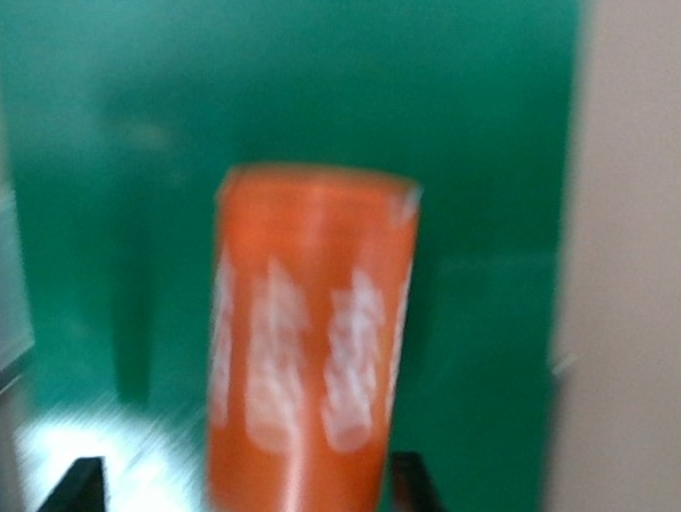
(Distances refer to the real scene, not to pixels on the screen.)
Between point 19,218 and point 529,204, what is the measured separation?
0.13 m

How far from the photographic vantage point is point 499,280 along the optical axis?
0.554ft

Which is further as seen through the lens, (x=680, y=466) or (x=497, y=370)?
(x=680, y=466)

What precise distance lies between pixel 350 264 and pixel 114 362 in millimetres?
78

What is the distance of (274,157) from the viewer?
0.500 ft

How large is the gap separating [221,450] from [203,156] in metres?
0.07

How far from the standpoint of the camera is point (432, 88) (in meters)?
0.15

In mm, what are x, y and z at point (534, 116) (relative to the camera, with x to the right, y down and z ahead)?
(48, -35, 157)

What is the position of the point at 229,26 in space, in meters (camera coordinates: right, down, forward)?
(-0.026, -0.054, 0.142)

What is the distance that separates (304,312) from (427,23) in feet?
0.25

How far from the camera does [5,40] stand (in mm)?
137

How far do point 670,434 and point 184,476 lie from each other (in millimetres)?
206

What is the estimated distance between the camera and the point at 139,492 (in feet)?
0.57

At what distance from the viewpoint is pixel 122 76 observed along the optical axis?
142 mm

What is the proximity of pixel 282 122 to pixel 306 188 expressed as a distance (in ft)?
0.11

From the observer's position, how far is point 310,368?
0.423ft

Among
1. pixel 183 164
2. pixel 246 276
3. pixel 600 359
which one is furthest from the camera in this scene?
pixel 600 359

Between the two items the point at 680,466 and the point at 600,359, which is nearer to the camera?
the point at 600,359

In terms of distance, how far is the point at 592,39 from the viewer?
0.22 meters

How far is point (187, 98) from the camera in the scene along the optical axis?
0.478 ft

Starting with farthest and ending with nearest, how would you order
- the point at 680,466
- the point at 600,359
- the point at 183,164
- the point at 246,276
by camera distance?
the point at 680,466
the point at 600,359
the point at 183,164
the point at 246,276

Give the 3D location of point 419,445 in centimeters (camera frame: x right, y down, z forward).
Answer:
(2.2, 5.4, 18.1)

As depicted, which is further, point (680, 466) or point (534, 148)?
point (680, 466)
